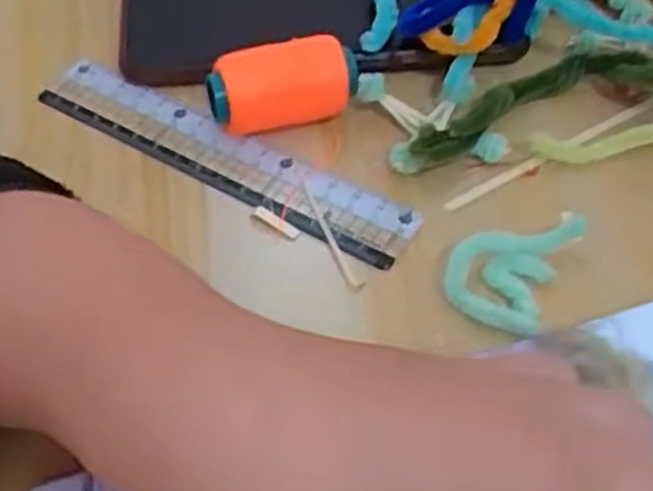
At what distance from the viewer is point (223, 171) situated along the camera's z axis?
311 millimetres

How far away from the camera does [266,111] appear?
0.31m

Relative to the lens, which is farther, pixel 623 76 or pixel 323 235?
pixel 623 76

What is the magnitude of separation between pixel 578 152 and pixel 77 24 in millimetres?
232

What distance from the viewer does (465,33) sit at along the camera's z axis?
329 mm

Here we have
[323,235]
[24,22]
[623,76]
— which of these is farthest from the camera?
[24,22]

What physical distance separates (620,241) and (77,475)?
0.20 metres

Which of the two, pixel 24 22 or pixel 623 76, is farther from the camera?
pixel 24 22

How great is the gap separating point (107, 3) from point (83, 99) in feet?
0.26

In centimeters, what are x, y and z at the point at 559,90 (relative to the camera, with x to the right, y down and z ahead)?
(9.2, -6.2, 34.6)

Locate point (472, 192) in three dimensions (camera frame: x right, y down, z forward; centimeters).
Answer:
(5.2, -1.9, 31.1)

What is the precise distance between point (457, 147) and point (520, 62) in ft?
0.22

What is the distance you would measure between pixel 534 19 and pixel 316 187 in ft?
0.38

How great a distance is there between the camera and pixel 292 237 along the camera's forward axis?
0.967 ft

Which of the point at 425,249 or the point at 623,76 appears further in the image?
the point at 623,76

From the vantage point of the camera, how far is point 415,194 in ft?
1.01

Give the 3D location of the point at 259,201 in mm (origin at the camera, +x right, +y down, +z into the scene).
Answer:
(-25, -16, 303)

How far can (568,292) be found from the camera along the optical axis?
28.6 cm

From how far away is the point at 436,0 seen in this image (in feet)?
1.13

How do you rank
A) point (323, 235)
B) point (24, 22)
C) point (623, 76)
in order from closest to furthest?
1. point (323, 235)
2. point (623, 76)
3. point (24, 22)

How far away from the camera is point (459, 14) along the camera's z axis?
330 mm

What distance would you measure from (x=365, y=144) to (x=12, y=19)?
0.19 metres

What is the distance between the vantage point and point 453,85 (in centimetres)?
33.0
